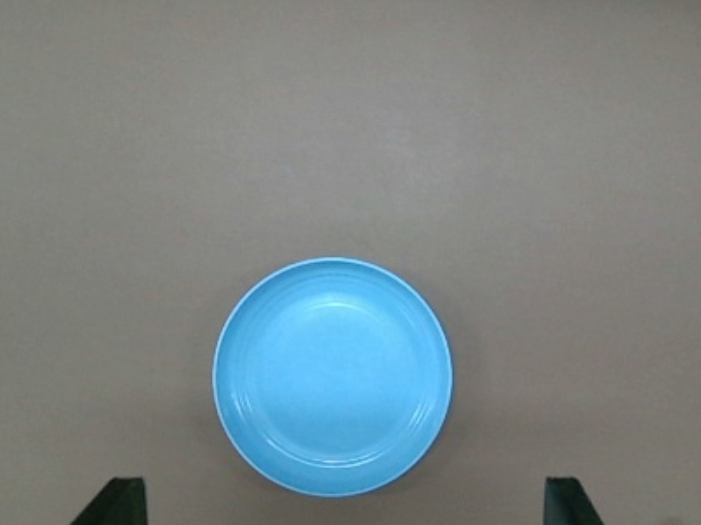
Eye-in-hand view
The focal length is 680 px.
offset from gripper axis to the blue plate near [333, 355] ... 3.9 centimeters left, 7.5 centimeters down
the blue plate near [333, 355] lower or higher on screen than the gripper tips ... higher
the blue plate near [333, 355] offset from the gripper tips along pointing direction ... 40.6 centimeters
